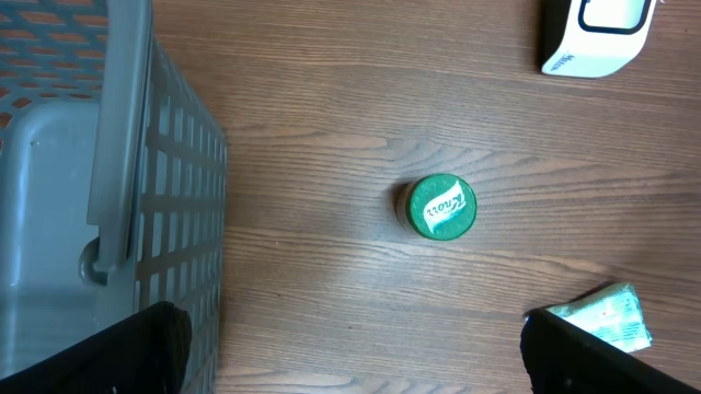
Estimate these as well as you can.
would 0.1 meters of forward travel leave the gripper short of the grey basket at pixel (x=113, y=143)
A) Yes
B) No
B
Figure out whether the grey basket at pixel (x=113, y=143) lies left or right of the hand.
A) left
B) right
A
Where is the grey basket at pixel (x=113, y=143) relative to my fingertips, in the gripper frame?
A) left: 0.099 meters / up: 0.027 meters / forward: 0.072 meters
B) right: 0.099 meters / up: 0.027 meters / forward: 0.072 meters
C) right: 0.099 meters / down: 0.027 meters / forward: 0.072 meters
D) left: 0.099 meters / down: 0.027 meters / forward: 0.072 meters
A
